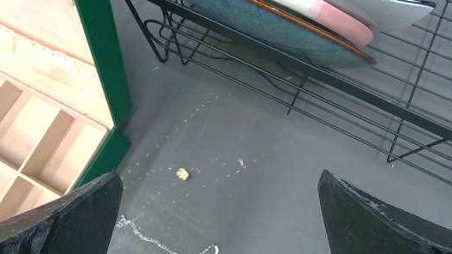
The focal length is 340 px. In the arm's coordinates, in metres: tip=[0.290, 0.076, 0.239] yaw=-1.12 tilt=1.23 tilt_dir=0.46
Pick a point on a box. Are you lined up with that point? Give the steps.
Box: pixel (51, 36)
Spot straight below the gripper: (222, 228)
Offset right in the picture ≈ -0.155 m
Offset up in the picture ≈ 0.155 m
Picture right, in the arm's axes = (cos(yaw), sin(yaw)) = (cos(-1.12), sin(-1.12)) = (0.436, -0.900)
Picture up, in the arm's axes = (-sin(yaw), cos(yaw)) = (0.900, 0.436)
Move = offset right * picture right + offset up * picture up = -0.155 * (0.436, -0.900) + 0.155 * (0.900, 0.436) = (0.072, 0.207) m
New position = tip + move = (0.290, 0.076) + (0.072, 0.207) = (0.362, 0.283) m
Distance to move = sqrt(0.072^2 + 0.207^2) = 0.219 m
Lined up (within 0.02 m)? 0.219 >= 0.02, so no
